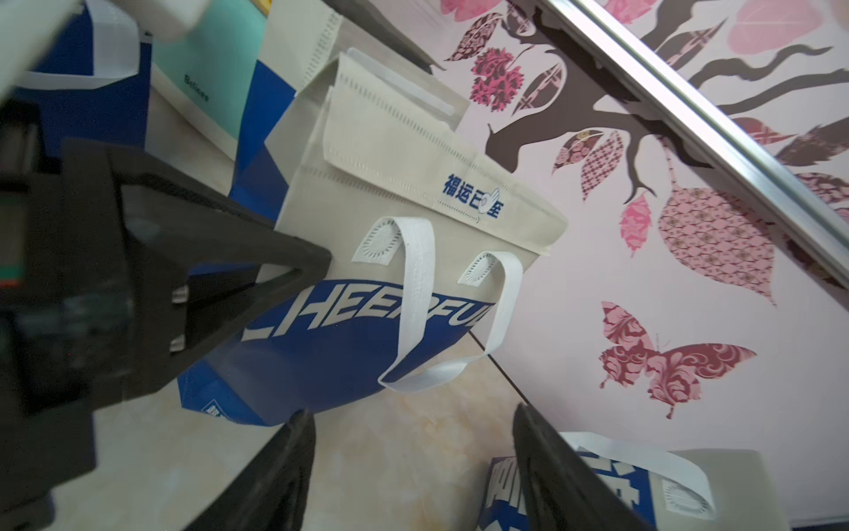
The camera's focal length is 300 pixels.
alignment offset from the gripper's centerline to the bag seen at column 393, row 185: left by 1 centimetre; up by 5 centimetres
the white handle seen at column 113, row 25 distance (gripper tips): 32 centimetres
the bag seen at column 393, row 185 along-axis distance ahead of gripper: 8 centimetres
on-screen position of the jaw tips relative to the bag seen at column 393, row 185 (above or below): below
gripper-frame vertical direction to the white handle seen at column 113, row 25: up
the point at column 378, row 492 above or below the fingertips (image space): below
